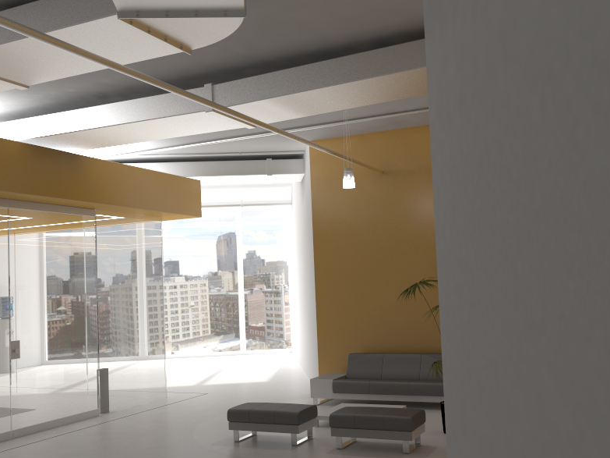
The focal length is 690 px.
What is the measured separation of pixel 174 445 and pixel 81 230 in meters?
3.99

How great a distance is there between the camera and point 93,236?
1111 cm

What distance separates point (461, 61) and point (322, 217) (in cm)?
867

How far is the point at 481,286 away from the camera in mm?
3422

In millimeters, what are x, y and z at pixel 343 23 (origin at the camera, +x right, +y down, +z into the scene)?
(382, -2046, 6945)

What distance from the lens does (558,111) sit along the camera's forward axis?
2.53 m

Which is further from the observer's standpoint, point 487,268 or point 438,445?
point 438,445

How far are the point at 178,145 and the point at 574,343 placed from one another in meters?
10.6

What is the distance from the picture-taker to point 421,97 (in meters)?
9.79

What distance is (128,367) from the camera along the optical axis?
11.6 metres

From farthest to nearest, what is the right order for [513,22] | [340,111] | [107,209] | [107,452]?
[107,209] > [340,111] > [107,452] > [513,22]

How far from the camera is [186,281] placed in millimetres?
20042

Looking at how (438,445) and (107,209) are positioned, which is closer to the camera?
(438,445)

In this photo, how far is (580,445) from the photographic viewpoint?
7.98 ft

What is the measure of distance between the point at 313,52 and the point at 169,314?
44.5 ft

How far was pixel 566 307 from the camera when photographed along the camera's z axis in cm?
251

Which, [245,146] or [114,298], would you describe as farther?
[245,146]

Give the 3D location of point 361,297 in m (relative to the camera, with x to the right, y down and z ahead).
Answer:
(0.97, 1.18, 11.86)

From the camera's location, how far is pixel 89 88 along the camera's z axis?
28.7ft

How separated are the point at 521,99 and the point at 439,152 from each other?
1235mm

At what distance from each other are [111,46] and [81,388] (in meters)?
6.24

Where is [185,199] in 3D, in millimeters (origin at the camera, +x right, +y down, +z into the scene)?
(-2172, -538, 12615)

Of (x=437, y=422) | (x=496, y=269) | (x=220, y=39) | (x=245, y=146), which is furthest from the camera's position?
(x=245, y=146)
